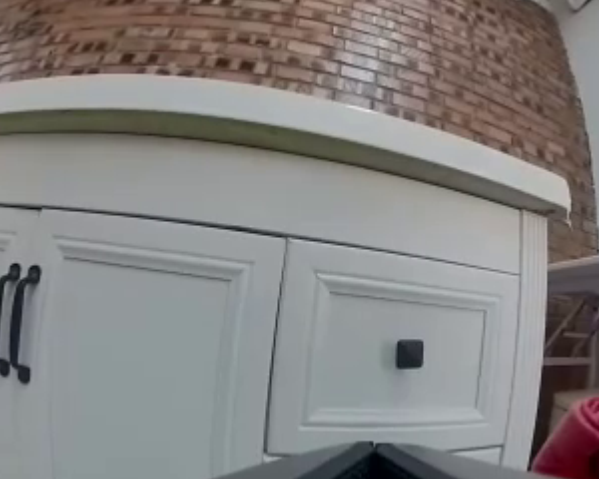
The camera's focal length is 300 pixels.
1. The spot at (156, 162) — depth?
around 33.0 centimetres
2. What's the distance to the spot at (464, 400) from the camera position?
around 27.9 centimetres
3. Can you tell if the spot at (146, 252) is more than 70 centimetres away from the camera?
no
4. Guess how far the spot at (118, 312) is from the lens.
around 29.2 centimetres
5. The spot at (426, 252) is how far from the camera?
around 31.7 centimetres
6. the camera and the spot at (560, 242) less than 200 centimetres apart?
yes
